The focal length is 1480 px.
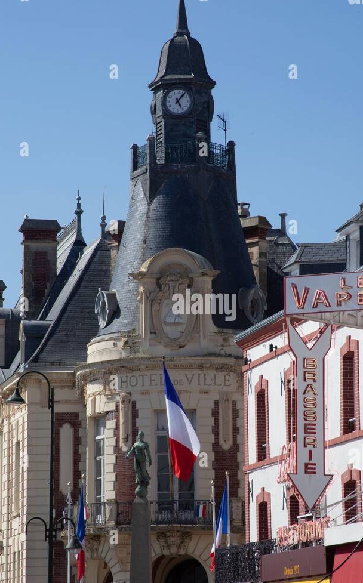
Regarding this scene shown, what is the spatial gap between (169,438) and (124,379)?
16677 millimetres

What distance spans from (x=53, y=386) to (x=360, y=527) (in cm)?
2888

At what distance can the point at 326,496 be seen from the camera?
1409 inches

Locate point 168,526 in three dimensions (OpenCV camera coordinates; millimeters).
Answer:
(-464, 8072, 50713)

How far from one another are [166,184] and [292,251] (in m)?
13.5

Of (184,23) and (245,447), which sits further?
(184,23)

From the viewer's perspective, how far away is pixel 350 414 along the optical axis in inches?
1356

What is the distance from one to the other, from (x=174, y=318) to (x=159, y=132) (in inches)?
317

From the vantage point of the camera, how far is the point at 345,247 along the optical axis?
4192 cm

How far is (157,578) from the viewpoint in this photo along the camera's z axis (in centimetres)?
5278

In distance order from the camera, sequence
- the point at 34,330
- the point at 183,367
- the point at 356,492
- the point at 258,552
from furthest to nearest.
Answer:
the point at 34,330 → the point at 183,367 → the point at 258,552 → the point at 356,492

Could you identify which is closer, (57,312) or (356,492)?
(356,492)

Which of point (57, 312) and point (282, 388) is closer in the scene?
point (282, 388)

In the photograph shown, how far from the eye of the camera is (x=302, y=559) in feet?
108

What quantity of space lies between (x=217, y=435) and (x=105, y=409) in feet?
13.8

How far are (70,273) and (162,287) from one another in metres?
14.3

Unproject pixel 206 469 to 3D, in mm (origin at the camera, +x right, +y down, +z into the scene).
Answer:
(869, 6245, 51776)

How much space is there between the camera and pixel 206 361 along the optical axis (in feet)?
170

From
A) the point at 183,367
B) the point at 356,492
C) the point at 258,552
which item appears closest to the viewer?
the point at 356,492

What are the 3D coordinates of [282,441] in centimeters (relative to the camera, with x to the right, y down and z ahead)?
(268, 401, 3930)

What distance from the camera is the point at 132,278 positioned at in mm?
52160

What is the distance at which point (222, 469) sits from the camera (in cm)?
5205

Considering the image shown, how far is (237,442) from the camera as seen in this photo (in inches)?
2063
